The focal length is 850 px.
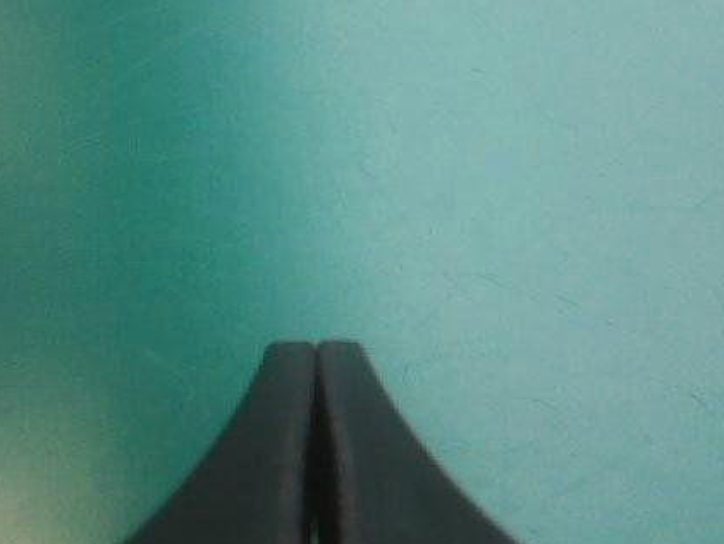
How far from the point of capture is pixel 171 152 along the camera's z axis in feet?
1.18

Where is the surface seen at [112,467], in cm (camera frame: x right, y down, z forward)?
(-9.7, 7.5, 33.7)

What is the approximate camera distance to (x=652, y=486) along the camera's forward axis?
0.34 metres

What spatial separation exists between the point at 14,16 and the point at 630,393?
309 mm

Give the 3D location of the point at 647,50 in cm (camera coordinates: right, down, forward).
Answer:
(12.4, -9.7, 37.2)

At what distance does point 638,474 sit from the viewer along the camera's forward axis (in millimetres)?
342

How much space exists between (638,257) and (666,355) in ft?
0.13

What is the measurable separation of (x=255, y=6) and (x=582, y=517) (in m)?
0.25

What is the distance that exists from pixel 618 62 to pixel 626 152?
4.1cm

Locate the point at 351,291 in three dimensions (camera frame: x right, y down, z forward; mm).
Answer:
(-4, 8, 351)

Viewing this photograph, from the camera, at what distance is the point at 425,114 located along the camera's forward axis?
366 millimetres

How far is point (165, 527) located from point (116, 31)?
13.21 inches

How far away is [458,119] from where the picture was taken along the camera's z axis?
0.36 m

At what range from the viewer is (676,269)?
0.35m

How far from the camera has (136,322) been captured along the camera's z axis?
34.7 centimetres

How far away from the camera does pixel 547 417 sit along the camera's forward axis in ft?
1.13

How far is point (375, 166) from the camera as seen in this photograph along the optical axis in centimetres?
36.1

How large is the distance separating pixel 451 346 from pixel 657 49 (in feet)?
0.52
